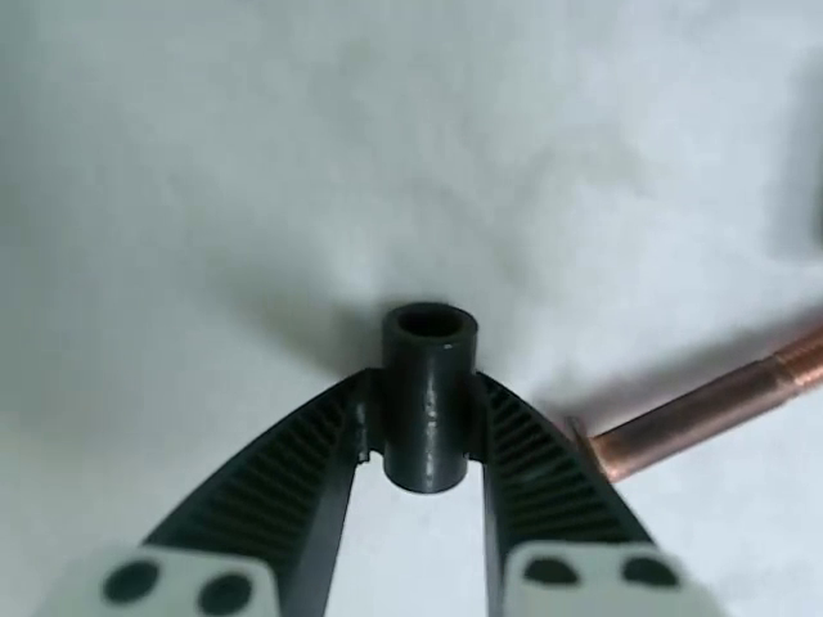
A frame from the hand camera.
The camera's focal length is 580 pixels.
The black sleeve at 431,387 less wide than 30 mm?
yes
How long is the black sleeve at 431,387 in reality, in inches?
1.6 in
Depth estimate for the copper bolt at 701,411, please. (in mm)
108 mm
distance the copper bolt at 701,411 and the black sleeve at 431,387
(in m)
0.050 m
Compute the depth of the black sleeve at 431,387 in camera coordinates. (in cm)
10.8 cm
